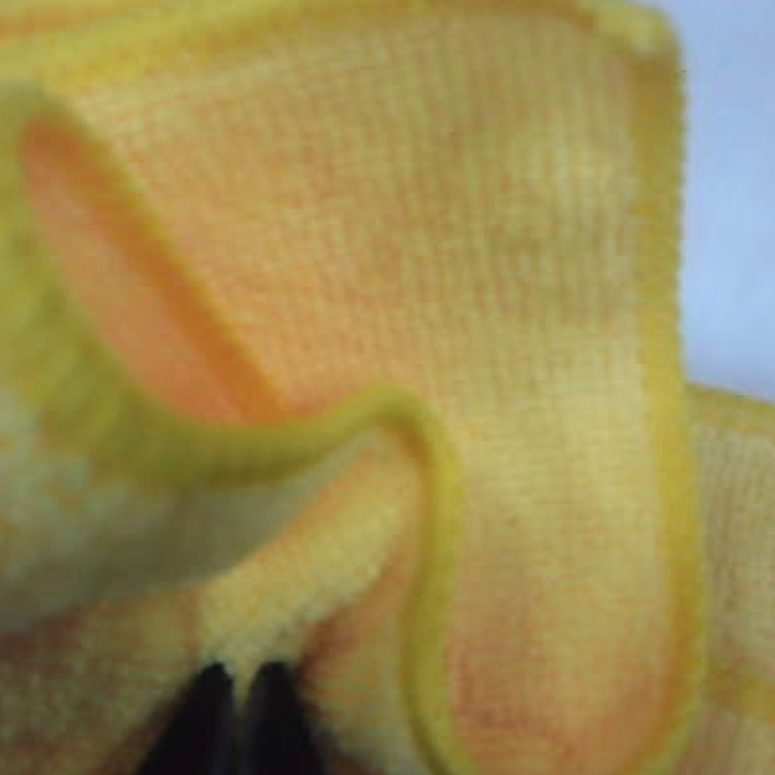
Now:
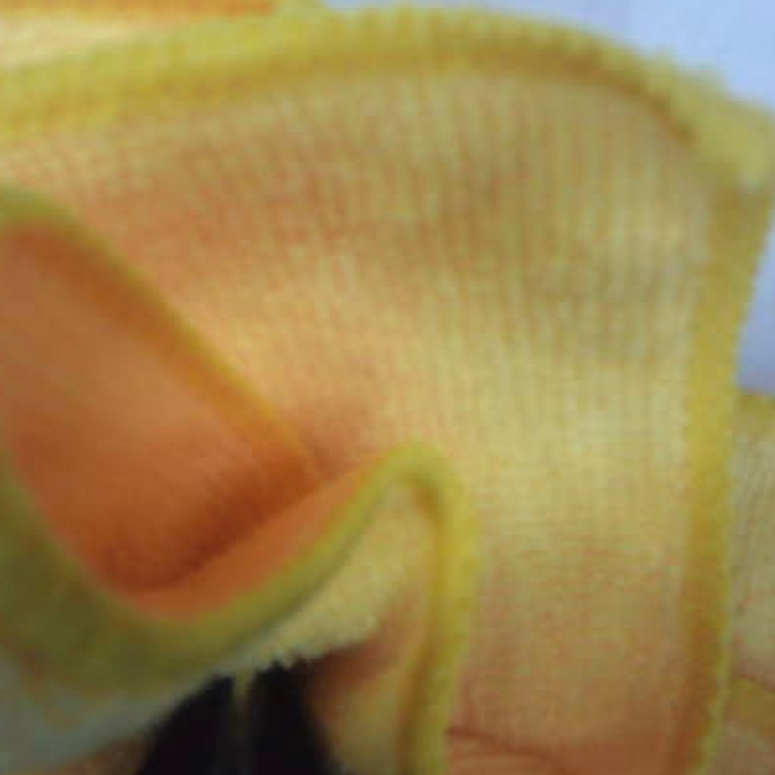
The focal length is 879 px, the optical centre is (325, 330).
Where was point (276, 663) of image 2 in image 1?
moved
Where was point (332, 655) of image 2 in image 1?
moved
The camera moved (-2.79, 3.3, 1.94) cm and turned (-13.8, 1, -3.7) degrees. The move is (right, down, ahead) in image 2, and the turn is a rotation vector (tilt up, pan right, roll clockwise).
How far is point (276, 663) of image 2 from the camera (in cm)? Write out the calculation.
In image 1: it moved, so can't triangulate
Depth by eye ~ 9.1 cm
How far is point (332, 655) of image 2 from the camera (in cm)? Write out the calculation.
In image 1: it moved, so can't triangulate
Depth by eye ~ 9.2 cm
